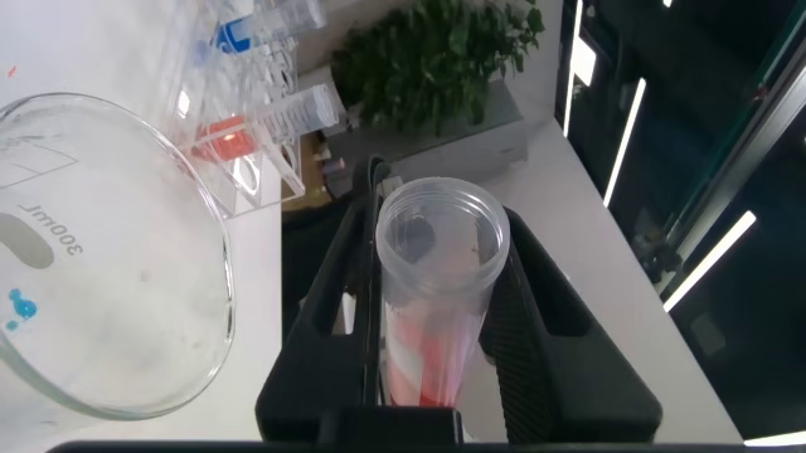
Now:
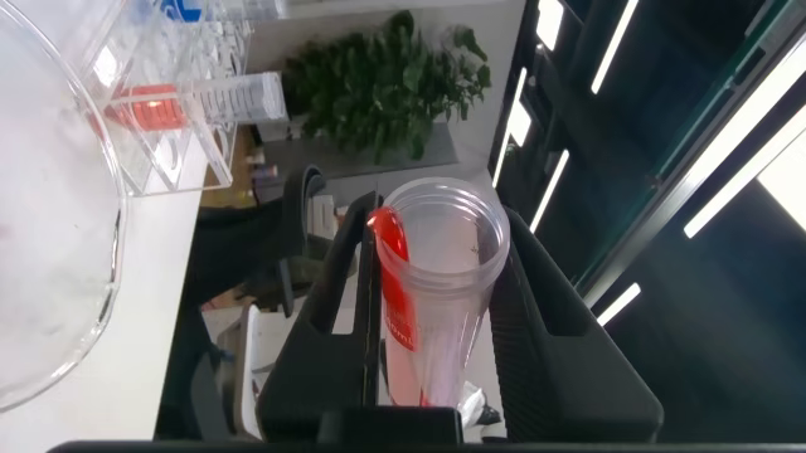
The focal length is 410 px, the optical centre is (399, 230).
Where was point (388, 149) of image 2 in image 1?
[447, 119]
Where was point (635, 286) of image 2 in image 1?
[749, 213]
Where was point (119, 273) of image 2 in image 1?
[233, 291]
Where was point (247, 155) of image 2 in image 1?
[314, 153]
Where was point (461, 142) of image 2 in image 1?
[522, 96]
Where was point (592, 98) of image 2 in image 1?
[665, 12]
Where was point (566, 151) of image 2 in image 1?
[642, 80]
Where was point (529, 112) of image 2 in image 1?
[593, 46]
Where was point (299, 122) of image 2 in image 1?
[355, 111]
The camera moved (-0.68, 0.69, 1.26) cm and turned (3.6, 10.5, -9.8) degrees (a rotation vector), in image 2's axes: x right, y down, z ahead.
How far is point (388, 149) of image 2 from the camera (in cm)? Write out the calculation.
Same point in image 1: (447, 119)
Lens distortion: small
Without the rotation = (447, 119) rotated by (-3.6, -10.5, 9.8) degrees = (387, 150)
Shift in x = 387 - 388 = -1 px, too small to triangulate
Depth by eye ≈ 313.7 cm
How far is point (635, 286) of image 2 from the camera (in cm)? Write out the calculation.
Same point in image 1: (749, 213)
Lens distortion: small
Without the rotation = (749, 213) rotated by (-3.6, -10.5, 9.8) degrees = (633, 286)
Shift in x = 633 - 635 = -2 px, too small to triangulate
Depth by eye ≈ 349.1 cm
